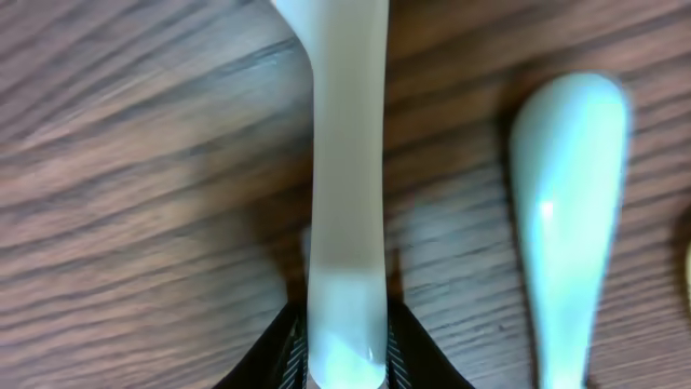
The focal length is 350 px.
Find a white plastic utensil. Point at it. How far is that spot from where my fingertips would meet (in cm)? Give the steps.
Where the fingertips would meet: at (341, 321), depth ≈ 9.5 cm
White plastic utensil: at (569, 138), depth ≈ 6.2 cm
Ahead = object depth − fingertip depth = 6.2 − 9.5 = -3.3 cm
Right of the fingertips ≈ 4.0 cm
Down from the fingertips ≈ -4.4 cm
Straight-line distance = √(ahead² + right² + down²) = √((-3.3)² + 4.0² + (-4.4)²) = 6.8 cm
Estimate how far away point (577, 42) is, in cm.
6.3
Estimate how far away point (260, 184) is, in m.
0.078
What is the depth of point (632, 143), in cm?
7.3
